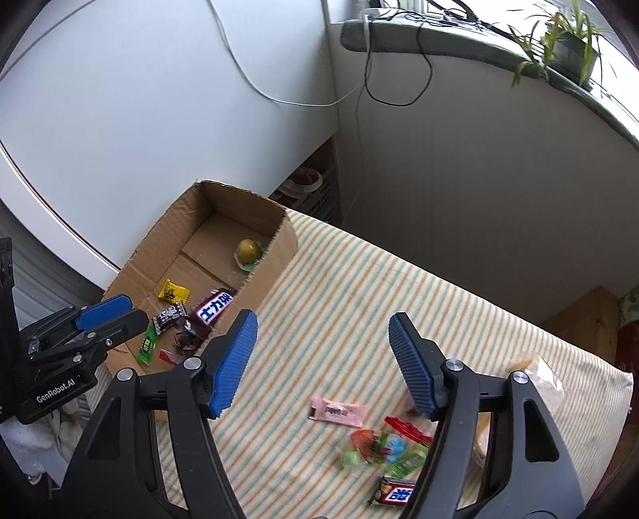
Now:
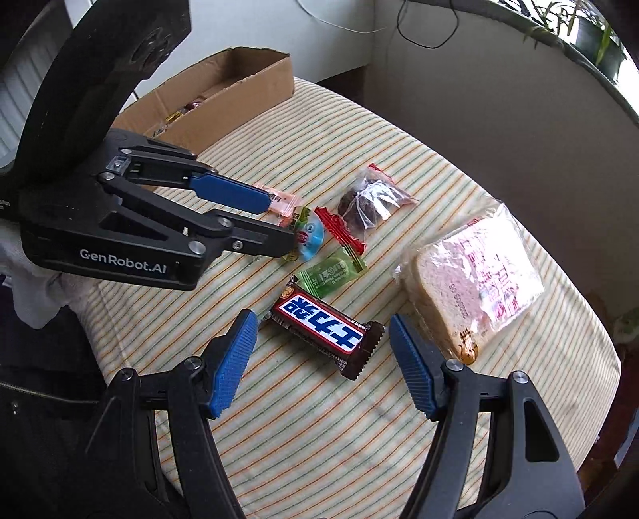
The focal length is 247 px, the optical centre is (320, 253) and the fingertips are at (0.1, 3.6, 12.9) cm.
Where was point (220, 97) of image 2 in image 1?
[238, 301]
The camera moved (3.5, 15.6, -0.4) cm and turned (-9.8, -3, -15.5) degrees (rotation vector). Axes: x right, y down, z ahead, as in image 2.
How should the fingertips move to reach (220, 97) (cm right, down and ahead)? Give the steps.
Same point in image 1: (238, 301)
Lens distortion: too large to triangulate
Estimated depth ≈ 20.3 cm
Right of the camera ≈ -10.4 cm
Down from the camera ≈ -16.2 cm
From the fingertips = (right, down, depth) − fingertips = (-10.4, -16.2, 20.3) − (0.1, 3.6, 12.9) = (-10.5, -19.8, 7.4) cm
Between the fingers? no
